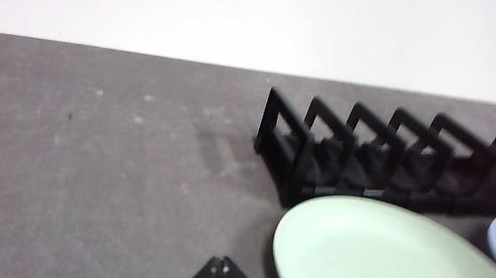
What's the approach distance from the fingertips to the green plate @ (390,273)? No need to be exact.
It's 18 centimeters.

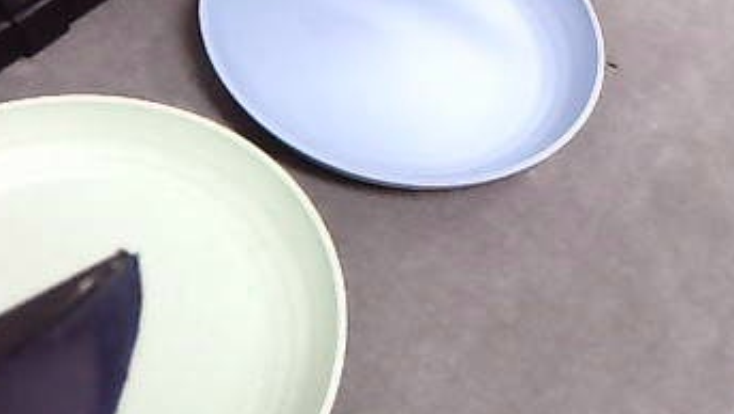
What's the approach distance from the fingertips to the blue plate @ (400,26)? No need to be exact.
It's 36 centimeters.

